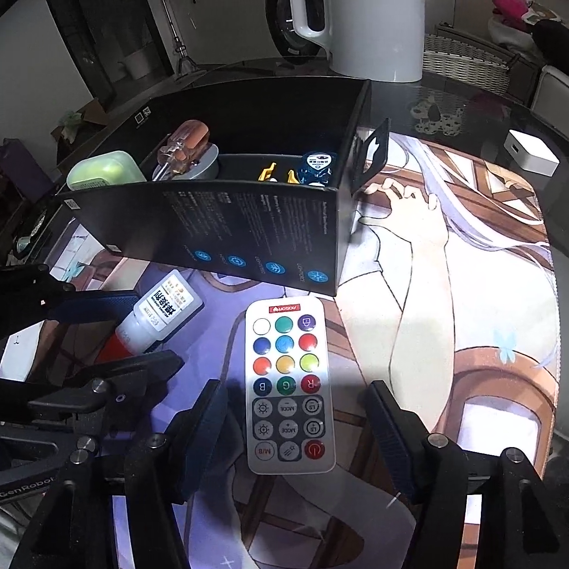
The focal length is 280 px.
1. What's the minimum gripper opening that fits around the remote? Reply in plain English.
About 3.9 centimeters.
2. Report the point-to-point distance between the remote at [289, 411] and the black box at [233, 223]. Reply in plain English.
Just about 8.5 centimeters.
